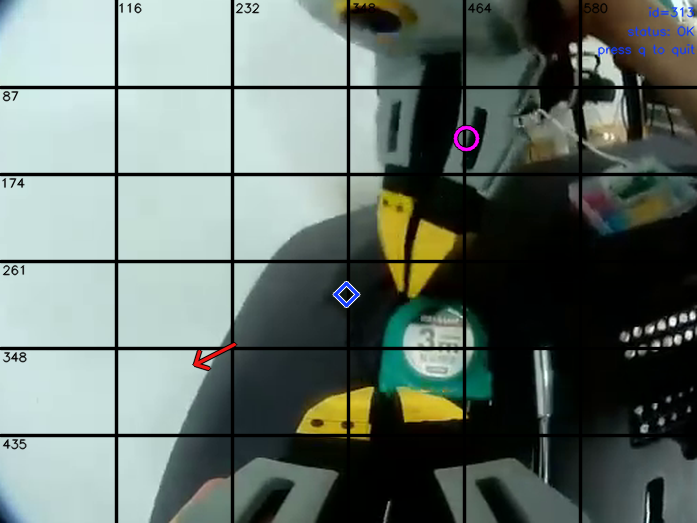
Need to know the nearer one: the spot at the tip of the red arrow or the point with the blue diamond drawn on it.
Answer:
the point with the blue diamond drawn on it
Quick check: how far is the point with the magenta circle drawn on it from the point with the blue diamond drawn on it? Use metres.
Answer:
about 0.172 m
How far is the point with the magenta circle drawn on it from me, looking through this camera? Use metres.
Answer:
about 0.105 m
